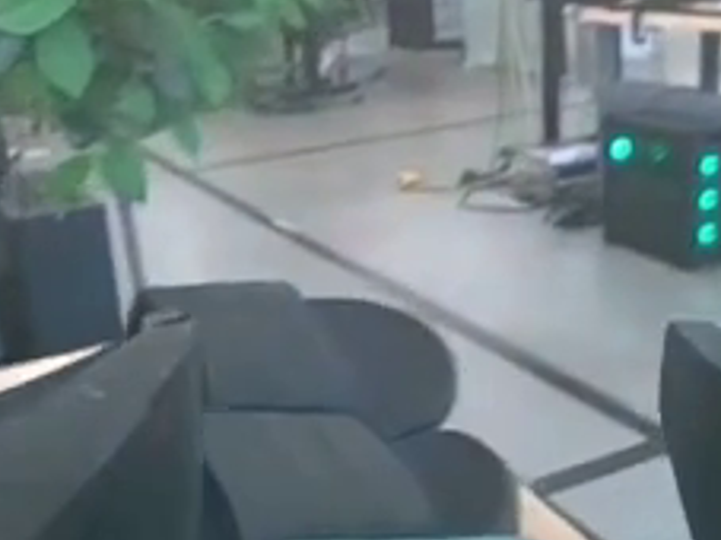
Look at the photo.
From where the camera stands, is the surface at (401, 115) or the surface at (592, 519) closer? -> surface at (592, 519)
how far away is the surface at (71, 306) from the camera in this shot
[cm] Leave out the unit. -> 277
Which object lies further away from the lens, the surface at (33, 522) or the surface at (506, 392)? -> surface at (506, 392)
